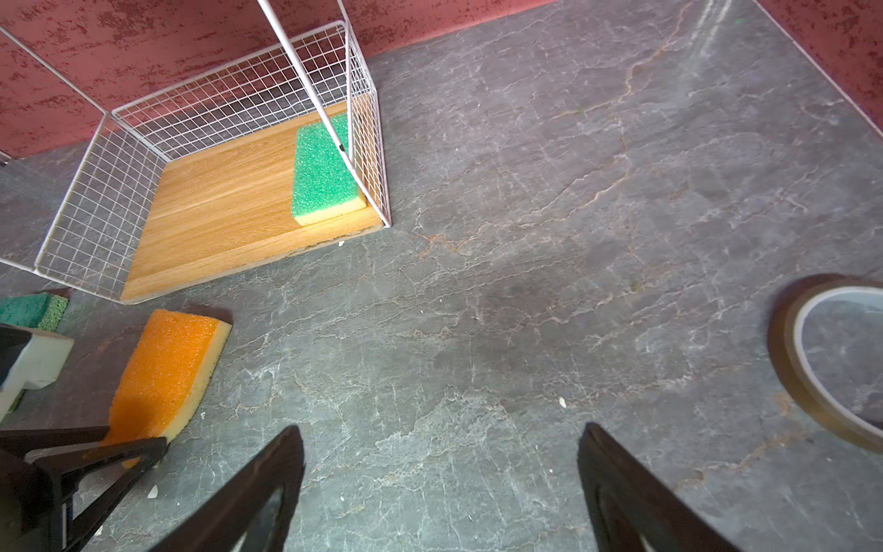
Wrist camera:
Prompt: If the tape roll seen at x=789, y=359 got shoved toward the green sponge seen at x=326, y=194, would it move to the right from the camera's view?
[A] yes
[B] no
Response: B

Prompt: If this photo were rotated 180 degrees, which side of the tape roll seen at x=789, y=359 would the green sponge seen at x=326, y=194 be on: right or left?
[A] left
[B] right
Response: B

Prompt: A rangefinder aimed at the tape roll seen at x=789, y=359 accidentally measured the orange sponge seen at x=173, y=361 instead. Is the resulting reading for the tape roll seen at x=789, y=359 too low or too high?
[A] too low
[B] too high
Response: B

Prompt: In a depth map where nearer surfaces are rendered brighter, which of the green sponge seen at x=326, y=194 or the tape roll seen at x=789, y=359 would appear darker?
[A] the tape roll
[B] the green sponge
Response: B

